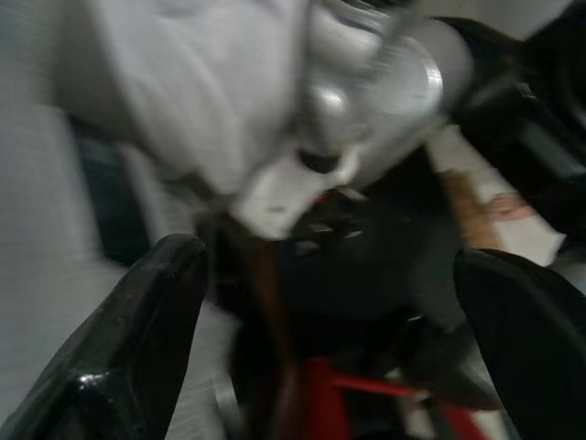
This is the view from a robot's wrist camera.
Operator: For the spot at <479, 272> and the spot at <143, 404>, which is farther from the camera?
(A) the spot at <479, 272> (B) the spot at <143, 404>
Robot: A
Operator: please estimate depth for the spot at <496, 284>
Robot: 3 inches
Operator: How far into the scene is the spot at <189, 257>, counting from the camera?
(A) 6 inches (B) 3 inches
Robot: B
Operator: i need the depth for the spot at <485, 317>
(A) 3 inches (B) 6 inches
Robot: A
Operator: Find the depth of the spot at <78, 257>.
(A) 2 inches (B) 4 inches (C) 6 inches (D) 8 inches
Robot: D
